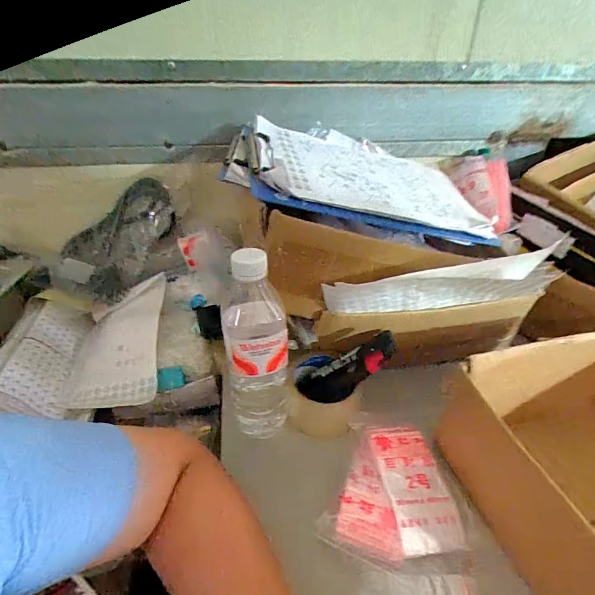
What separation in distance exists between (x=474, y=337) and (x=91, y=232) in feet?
1.98

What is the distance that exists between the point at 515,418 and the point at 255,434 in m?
0.31

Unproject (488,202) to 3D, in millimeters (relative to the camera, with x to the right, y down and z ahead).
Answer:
(290, -145, 565)

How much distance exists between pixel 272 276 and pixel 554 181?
21.47 inches

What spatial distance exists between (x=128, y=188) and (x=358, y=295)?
1.441 ft

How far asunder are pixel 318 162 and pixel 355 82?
184mm

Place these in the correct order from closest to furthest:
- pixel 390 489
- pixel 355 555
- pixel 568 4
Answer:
1. pixel 355 555
2. pixel 390 489
3. pixel 568 4

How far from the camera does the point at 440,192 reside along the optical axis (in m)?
0.52

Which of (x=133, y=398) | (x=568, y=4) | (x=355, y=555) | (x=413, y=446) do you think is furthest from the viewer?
(x=568, y=4)

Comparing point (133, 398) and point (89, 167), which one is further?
point (89, 167)

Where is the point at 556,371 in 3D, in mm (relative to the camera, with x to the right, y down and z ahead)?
(297, 85, 427)

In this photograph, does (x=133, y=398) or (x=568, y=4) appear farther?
(x=568, y=4)

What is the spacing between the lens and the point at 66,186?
1.967 feet

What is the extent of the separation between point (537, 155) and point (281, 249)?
53.9cm

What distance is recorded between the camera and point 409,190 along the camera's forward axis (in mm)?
496

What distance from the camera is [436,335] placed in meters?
0.47

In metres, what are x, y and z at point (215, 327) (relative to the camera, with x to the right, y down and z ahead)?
(-0.118, 0.042, 0.530)

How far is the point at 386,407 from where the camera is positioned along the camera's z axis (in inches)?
16.81

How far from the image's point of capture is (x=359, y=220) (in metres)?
0.41

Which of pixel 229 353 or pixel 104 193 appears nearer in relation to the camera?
pixel 229 353

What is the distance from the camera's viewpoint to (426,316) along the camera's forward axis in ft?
1.47

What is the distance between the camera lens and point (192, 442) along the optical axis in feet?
1.16

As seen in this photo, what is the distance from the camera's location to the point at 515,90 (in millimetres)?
594
